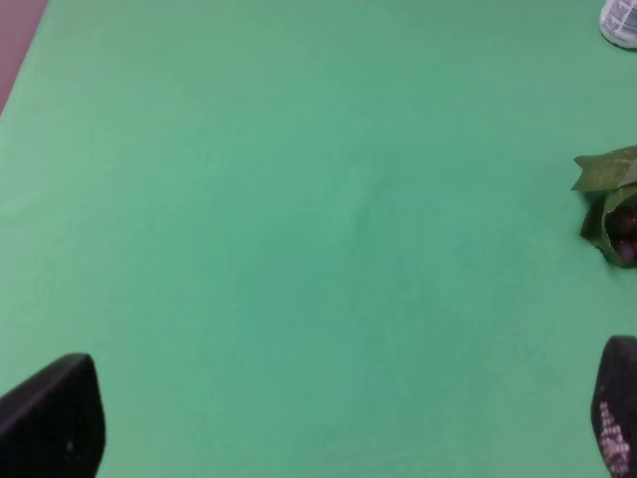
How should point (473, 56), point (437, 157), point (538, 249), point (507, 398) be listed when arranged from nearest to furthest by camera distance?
1. point (507, 398)
2. point (538, 249)
3. point (437, 157)
4. point (473, 56)

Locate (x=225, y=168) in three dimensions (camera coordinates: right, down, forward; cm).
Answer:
(-7.1, -5.3, 43.5)

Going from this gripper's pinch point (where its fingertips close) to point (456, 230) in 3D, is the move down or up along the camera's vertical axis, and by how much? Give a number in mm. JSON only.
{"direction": "up", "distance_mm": 38}

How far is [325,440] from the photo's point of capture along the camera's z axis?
0.335 m

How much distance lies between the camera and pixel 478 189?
1.410 feet

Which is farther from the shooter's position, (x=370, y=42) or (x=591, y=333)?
(x=370, y=42)

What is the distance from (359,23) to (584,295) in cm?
29.1

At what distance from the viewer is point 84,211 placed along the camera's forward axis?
415 millimetres

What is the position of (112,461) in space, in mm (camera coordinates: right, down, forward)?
(-114, 118, 329)

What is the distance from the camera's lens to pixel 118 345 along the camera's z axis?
1.195 ft

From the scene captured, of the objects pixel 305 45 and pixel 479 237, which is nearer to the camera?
pixel 479 237

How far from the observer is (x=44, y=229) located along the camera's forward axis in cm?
40.8

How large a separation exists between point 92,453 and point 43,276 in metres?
0.301

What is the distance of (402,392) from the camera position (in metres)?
0.351

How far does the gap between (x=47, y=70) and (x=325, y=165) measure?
241 mm

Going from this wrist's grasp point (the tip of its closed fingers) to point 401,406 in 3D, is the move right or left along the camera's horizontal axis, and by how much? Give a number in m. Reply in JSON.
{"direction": "right", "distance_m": 0.041}

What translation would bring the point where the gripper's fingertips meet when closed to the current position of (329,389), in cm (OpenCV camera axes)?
(0.0, 5.5, 22.7)

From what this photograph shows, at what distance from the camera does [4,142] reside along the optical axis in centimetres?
44.6

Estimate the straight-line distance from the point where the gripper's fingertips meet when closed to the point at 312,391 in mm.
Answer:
233

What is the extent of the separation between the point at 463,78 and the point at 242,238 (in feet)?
0.745

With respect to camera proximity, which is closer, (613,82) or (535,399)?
(535,399)

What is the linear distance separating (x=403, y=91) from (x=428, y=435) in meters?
0.268

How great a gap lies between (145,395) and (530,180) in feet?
0.971

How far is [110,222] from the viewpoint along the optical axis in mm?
410

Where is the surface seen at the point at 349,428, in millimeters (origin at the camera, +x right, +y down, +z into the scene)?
(15, 104, 339)

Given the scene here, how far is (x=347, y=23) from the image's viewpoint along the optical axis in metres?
0.520

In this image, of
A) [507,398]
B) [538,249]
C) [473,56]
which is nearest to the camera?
[507,398]
